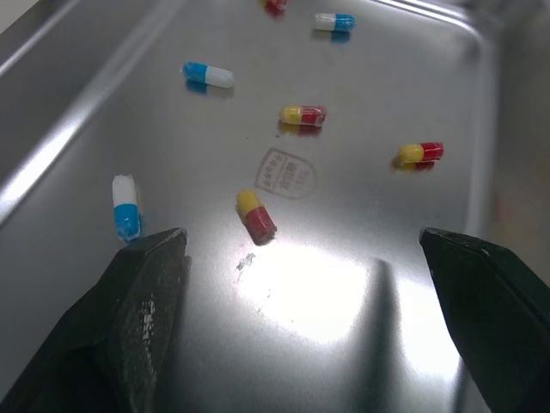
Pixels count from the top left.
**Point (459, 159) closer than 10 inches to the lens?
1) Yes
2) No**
1)

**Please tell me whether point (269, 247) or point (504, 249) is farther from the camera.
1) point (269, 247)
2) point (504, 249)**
1)

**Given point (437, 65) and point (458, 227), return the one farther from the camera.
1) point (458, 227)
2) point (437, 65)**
2)

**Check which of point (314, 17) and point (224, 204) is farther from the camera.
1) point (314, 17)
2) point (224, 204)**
1)

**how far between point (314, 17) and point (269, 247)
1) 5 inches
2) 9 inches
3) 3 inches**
1)

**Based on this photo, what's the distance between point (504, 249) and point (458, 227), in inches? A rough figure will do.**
2 inches

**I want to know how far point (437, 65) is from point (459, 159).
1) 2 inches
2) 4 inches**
1)

